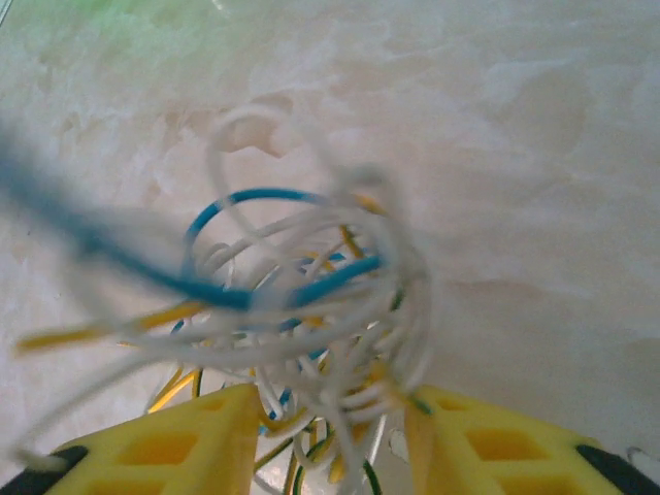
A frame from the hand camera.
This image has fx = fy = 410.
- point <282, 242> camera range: 0.13 m.
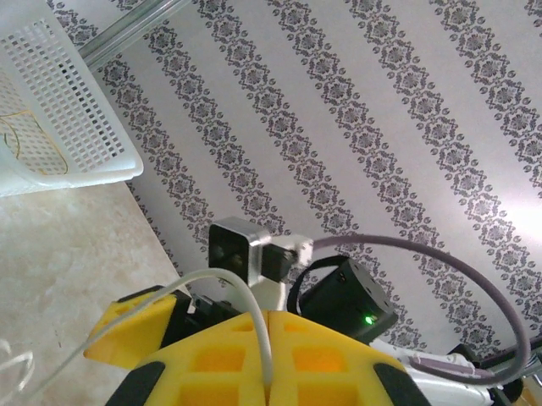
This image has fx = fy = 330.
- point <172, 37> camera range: 0.73 m.
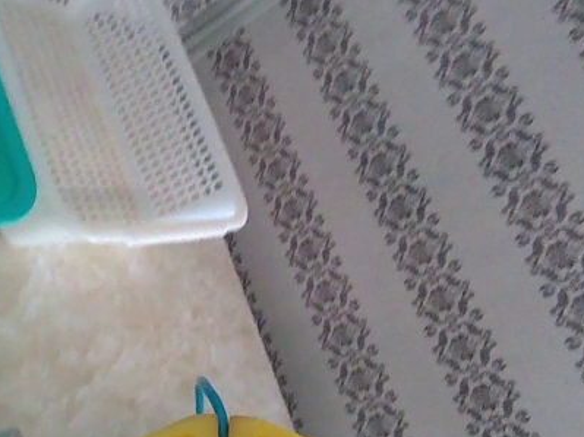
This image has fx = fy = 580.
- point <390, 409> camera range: 0.72 m.
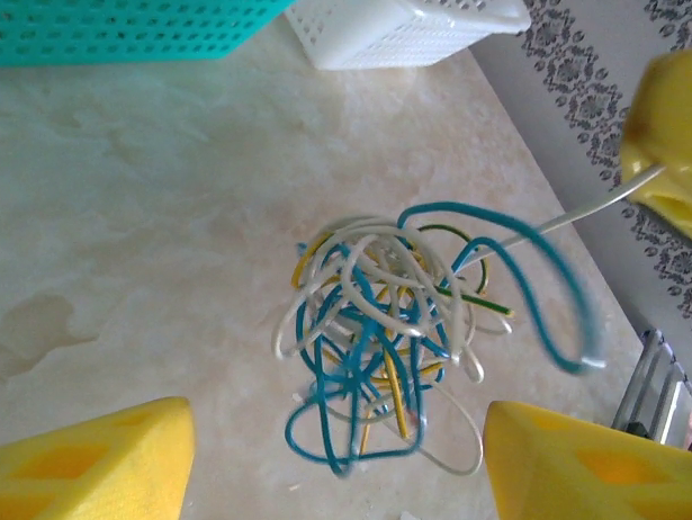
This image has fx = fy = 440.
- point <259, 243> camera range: 0.26 m.
